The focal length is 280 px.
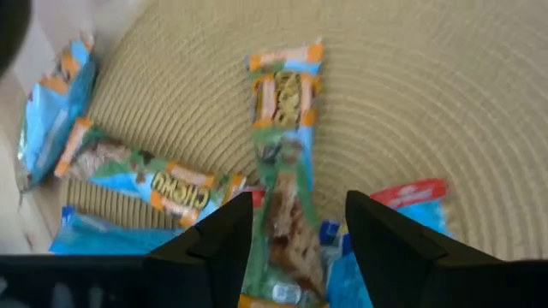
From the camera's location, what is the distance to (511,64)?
123 millimetres

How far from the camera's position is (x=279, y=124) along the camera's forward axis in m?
0.128

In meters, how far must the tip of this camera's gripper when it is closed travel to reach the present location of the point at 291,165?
0.020

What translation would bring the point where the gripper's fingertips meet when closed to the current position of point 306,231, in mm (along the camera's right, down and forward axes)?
(3, 12, 7)

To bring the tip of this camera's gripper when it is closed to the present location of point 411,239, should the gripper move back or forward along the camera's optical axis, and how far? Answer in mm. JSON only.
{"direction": "back", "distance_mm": 42}

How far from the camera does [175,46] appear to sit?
17.4 centimetres

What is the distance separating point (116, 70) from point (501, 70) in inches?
8.72

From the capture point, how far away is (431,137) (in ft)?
0.435

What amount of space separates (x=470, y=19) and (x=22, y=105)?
31.0cm

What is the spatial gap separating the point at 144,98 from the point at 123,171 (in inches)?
2.02

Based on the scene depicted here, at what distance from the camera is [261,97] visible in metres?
0.134

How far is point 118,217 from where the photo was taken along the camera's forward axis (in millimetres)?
188

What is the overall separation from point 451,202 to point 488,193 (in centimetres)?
1.6

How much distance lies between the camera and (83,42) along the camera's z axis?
17.8cm

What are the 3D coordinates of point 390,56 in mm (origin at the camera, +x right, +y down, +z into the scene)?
(57, -50, 138)

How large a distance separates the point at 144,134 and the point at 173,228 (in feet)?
0.210

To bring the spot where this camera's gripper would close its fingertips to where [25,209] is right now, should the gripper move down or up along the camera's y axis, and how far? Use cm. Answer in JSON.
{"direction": "down", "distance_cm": 2.3}

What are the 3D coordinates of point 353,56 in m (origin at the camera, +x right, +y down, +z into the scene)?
(0.040, -0.052, 0.144)

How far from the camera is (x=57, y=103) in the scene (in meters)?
0.182

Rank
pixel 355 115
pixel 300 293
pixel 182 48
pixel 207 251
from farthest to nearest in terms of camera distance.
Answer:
pixel 182 48 → pixel 355 115 → pixel 300 293 → pixel 207 251

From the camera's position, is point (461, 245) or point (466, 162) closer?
point (461, 245)

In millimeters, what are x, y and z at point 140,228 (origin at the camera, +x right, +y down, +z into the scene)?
(-90, 47, 183)

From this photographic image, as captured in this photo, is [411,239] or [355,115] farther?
[355,115]

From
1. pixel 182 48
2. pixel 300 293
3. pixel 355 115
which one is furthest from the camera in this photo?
pixel 182 48

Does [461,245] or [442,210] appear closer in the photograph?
[461,245]

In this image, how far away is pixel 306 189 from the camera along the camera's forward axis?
12.2 cm
